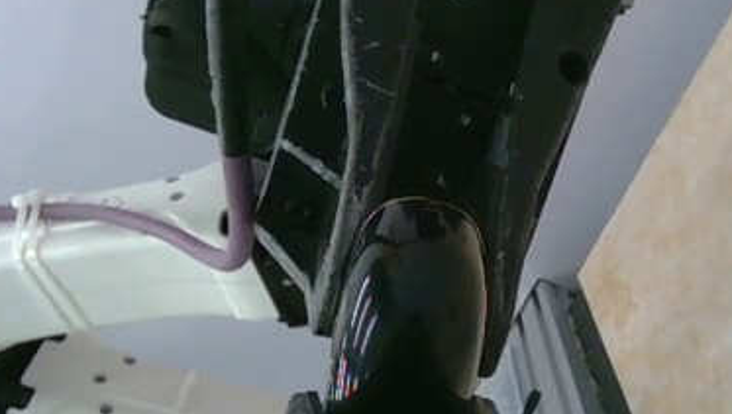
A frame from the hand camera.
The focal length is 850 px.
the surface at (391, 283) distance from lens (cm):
13
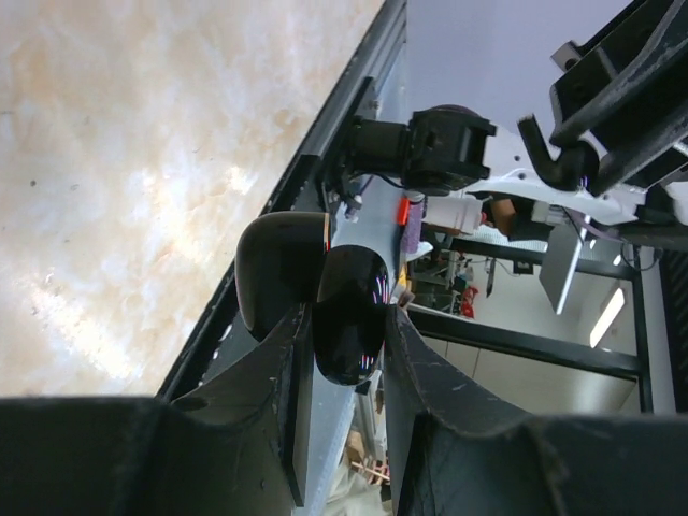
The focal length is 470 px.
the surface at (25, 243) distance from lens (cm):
18
